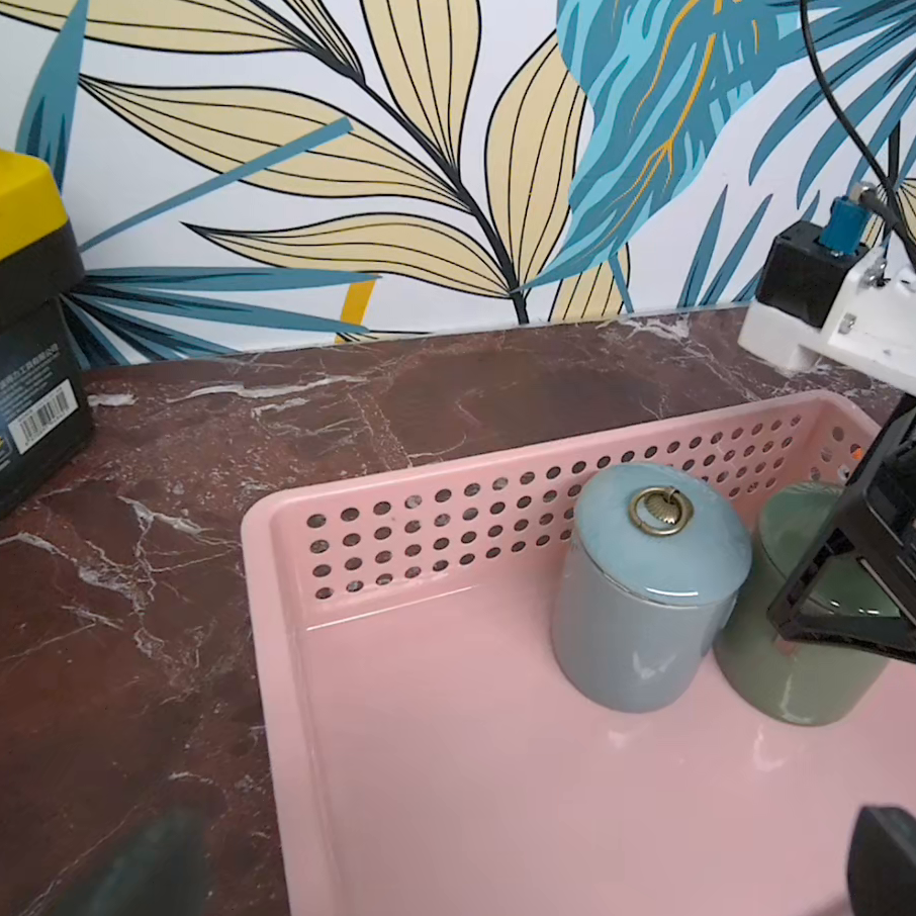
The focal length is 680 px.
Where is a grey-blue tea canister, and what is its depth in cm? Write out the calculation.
Location: (658, 558)
Opposite edges: (563, 572), (731, 606)
Size in the image = √((731 - 563)² + (606 - 572)²) = 171 px
Real size ≈ 7.2 cm
Distance from the camera = focal length · real size / size in the image = 680 · 7.2 / 171 = 28.6 cm
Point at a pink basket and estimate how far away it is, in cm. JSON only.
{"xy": [563, 874], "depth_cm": 27.6}
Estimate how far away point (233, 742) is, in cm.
29.9
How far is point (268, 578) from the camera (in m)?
0.263
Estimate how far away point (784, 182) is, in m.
0.644
